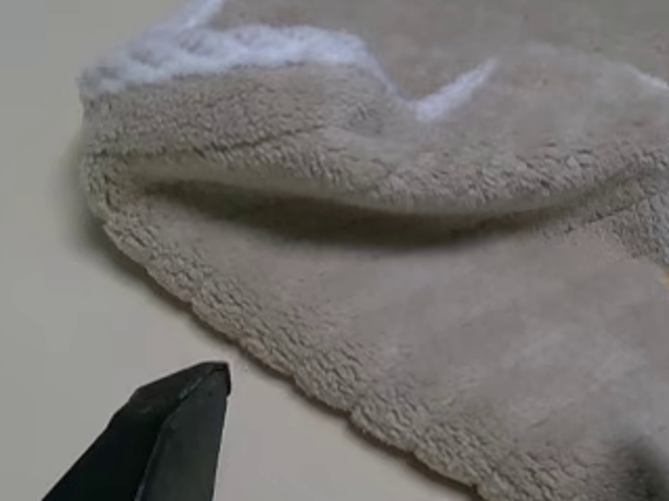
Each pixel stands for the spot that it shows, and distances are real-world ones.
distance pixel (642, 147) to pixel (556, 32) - 0.11 meters
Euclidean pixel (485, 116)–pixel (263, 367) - 0.08 meters
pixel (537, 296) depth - 0.18 meters
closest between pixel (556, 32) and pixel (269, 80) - Pixel (269, 80)
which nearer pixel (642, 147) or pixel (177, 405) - Pixel (177, 405)
